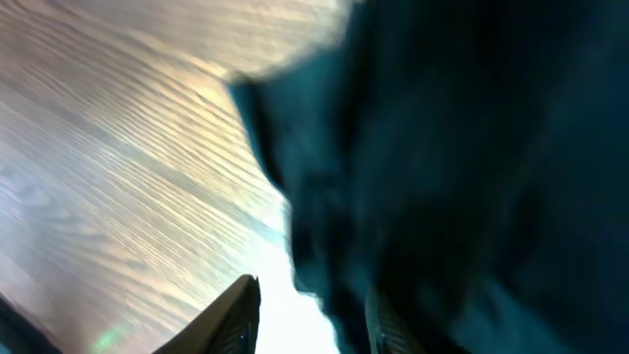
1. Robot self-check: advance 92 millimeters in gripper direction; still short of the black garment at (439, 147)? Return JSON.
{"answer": false}
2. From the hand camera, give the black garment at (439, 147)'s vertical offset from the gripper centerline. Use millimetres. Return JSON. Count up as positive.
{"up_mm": 26}
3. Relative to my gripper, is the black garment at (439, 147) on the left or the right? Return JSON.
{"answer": "right"}
